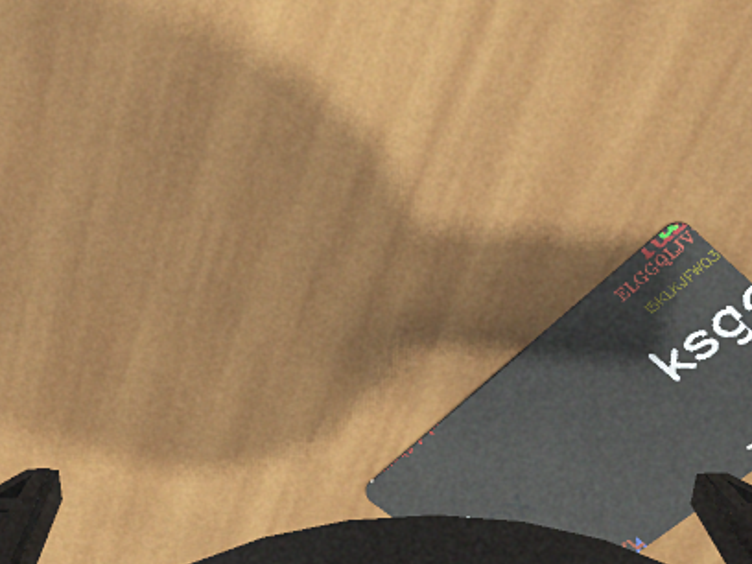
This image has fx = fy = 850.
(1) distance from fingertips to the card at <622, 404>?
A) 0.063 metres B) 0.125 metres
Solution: A) 0.063 metres
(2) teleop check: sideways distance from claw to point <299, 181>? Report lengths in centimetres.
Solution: left 1.2 centimetres
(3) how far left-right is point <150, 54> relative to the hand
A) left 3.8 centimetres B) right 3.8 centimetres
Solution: A) left 3.8 centimetres
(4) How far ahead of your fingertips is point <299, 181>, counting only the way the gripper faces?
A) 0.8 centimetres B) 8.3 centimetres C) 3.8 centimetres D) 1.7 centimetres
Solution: C) 3.8 centimetres
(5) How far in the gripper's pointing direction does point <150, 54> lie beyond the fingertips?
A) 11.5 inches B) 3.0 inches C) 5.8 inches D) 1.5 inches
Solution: D) 1.5 inches
